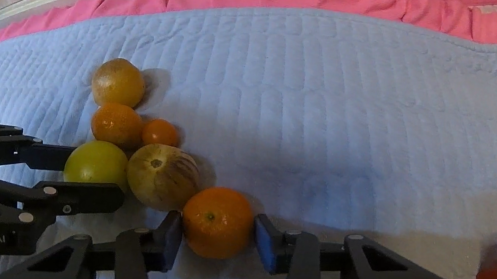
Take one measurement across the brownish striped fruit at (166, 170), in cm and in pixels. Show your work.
Actual size ≈ 4.1 cm
Edge pixels: (139, 200), (184, 152)
Size in pixels = √((184 - 139)² + (200 - 152)²) = 66 px
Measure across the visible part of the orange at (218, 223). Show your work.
Actual size ≈ 3.6 cm
Edge pixels: (218, 187), (218, 259)
Size in pixels = 259 - 187 = 72 px
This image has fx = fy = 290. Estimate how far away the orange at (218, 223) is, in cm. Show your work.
Distance from the camera = focal length · actual size / size in pixels = 290 · 3.6 / 72 = 14.5 cm
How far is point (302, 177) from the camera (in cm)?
18.1
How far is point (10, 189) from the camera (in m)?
0.107
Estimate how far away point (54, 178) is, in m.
0.208
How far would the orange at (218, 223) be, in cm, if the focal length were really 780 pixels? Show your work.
Distance from the camera = focal length · actual size / size in pixels = 780 · 3.6 / 72 = 39.0 cm
